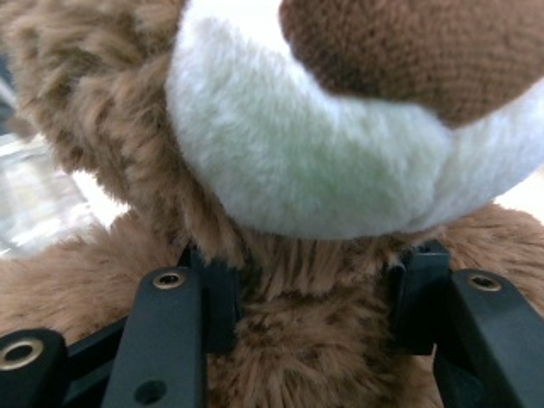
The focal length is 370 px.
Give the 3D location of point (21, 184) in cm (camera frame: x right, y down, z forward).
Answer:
(-23.6, -1.8, 34.5)

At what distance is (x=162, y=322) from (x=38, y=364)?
18mm

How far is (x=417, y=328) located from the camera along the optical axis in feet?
0.258

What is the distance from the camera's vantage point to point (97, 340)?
65 mm

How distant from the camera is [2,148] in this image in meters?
0.375

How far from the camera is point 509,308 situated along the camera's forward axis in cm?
6.4

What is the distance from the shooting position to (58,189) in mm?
343

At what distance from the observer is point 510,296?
0.219 feet

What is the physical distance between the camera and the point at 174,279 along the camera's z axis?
75 mm

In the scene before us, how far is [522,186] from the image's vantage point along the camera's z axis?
380 millimetres

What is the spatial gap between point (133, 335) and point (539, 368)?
6.0 cm

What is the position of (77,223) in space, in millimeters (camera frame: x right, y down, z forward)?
(-169, 17, 319)

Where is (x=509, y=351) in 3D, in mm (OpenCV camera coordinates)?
(35, 22, 54)

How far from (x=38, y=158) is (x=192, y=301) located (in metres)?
0.379

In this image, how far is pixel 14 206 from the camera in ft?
1.078

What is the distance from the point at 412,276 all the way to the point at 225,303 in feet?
0.129

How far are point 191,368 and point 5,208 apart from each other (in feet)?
1.167
